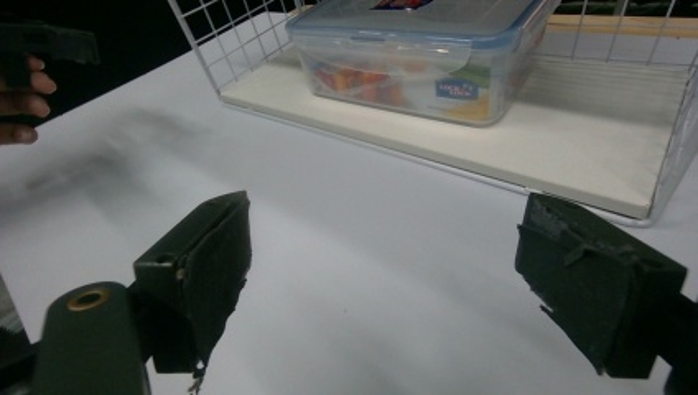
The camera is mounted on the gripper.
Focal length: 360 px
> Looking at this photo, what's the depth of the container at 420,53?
In this image, the depth of the container at 420,53 is roughly 23.8 centimeters.
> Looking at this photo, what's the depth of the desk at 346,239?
In this image, the depth of the desk at 346,239 is roughly 23.0 centimeters.
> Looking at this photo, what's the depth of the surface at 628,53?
In this image, the depth of the surface at 628,53 is roughly 30.5 centimeters.
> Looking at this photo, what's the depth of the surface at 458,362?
In this image, the depth of the surface at 458,362 is roughly 16.4 centimeters.
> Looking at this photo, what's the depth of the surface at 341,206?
In this image, the depth of the surface at 341,206 is roughly 25.2 centimeters.
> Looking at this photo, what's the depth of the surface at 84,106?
In this image, the depth of the surface at 84,106 is roughly 49.0 centimeters.
